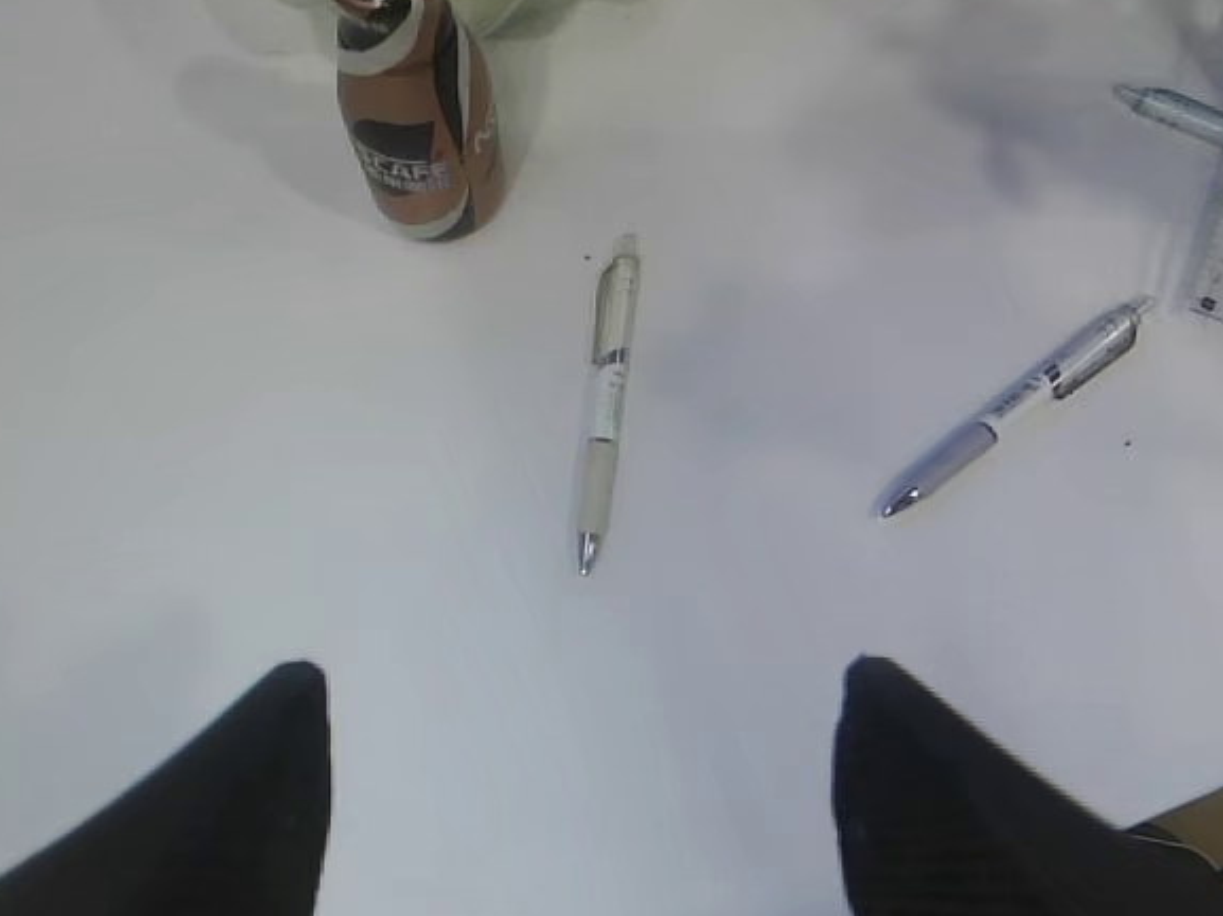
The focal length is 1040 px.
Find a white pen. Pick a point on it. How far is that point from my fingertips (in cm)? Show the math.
Where the fingertips would meet: at (582, 734), depth ≈ 12.0 cm
White pen: at (605, 399), depth ≈ 42.1 cm
Ahead = object depth - fingertip depth = 42.1 - 12.0 = 30.1 cm
Right of the fingertips ≈ 1.5 cm
Down from the fingertips ≈ -5.6 cm
Total distance = √(ahead² + right² + down²) = √(30.1² + 1.5² + (-5.6)²) = 30.7 cm
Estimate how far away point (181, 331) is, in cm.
44.2
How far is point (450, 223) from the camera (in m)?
0.43
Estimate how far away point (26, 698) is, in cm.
40.1
